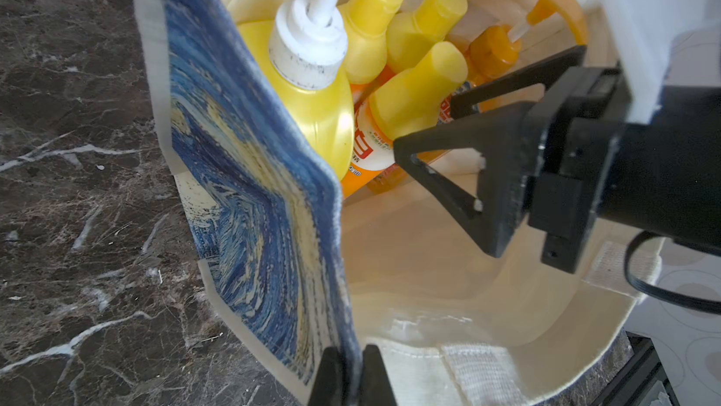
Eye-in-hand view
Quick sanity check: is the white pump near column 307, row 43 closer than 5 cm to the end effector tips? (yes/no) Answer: No
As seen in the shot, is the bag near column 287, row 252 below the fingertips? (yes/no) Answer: No
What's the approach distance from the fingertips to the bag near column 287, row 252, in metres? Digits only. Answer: 0.038
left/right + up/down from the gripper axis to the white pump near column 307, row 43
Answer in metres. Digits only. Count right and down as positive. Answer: (-0.018, -0.086)
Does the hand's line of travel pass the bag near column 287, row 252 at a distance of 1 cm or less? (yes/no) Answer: No
